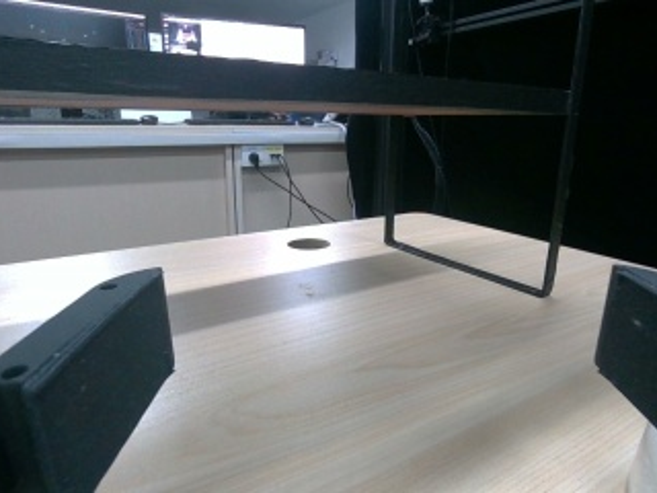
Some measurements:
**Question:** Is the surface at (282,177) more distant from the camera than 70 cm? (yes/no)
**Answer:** Yes.

